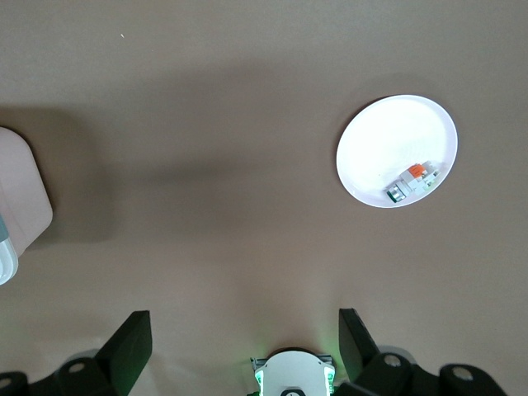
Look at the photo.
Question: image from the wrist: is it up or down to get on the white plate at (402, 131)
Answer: up

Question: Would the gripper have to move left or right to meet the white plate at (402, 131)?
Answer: right

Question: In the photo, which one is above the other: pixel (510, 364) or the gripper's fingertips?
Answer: the gripper's fingertips

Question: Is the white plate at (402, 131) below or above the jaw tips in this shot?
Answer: above

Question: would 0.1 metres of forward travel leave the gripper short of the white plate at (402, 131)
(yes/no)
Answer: yes

